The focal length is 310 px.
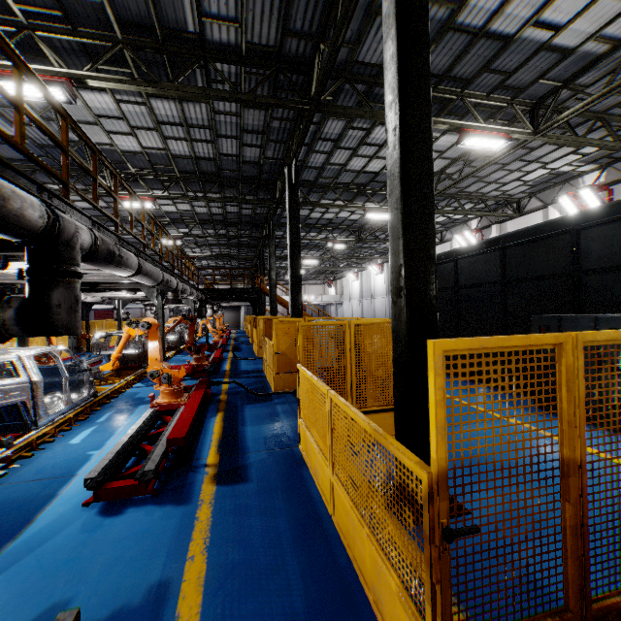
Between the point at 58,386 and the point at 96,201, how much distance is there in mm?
4993

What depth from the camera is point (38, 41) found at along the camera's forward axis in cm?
714

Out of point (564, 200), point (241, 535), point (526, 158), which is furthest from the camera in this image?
point (564, 200)

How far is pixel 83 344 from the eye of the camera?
22359mm

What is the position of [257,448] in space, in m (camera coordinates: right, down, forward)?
(-0.95, 2.49, 5.58)

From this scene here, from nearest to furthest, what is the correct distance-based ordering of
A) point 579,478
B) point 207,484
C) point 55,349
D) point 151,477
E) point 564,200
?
1. point 579,478
2. point 151,477
3. point 207,484
4. point 55,349
5. point 564,200

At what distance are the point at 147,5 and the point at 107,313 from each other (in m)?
58.4

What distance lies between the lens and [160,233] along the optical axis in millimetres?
10461

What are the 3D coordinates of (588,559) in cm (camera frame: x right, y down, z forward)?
(175, 157, 195)

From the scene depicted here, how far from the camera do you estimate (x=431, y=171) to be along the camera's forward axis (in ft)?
12.5

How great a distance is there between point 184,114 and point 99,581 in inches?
473

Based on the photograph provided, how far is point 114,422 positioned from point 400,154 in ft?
26.1

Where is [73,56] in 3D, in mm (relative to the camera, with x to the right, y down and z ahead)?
(-6118, -6544, 8008)

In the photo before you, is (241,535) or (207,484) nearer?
(241,535)

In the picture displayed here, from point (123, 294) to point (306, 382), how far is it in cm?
1221

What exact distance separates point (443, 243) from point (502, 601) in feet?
89.0

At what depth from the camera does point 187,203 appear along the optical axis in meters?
18.5

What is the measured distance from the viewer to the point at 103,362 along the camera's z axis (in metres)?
17.0

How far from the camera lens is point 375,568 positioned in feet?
8.27

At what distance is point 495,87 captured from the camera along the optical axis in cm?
949

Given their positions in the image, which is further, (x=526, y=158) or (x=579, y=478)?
(x=526, y=158)

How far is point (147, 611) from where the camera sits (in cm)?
256

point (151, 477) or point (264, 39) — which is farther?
point (264, 39)
